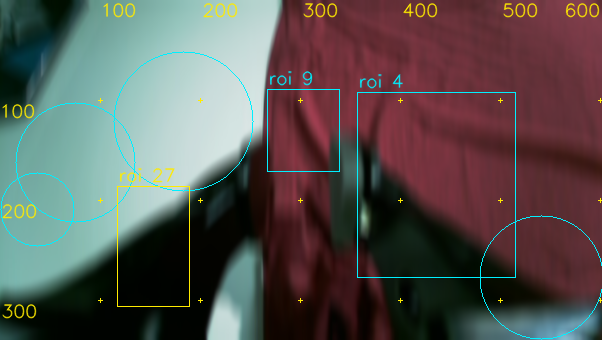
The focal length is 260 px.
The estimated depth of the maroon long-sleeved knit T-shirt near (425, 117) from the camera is 8.8 inches.
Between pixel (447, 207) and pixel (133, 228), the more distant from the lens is pixel (133, 228).
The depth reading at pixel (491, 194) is 7.4 inches.
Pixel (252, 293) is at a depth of 7.5 inches.
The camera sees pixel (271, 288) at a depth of 7.5 inches.
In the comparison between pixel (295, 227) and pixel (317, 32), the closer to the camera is pixel (295, 227).
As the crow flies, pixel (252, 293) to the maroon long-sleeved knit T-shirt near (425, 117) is 7.9 inches.
